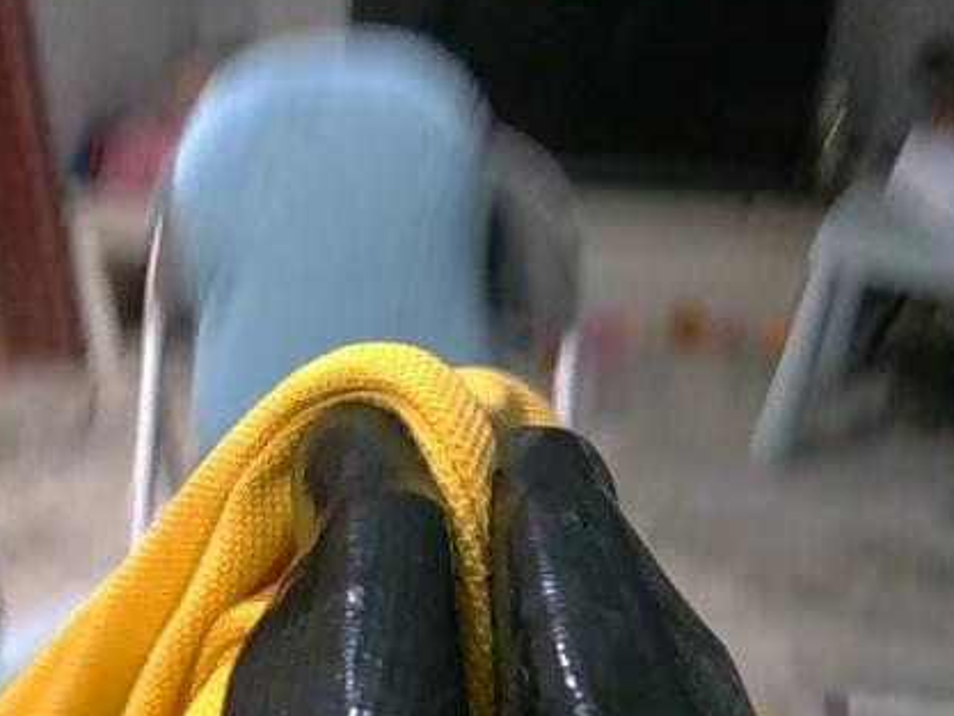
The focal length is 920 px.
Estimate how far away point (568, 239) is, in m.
0.908
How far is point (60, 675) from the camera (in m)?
0.108
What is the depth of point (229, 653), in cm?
9.6
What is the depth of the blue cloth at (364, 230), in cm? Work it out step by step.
True span ≈ 30.2 cm
Opposite edges: (178, 249), (486, 219)
Apparent span = √((486 − 178)² + (249 − 219)²) = 309 px
Distance from the camera = focal length × true span / apparent span = 920 × 30.2 / 309 = 89.9 cm
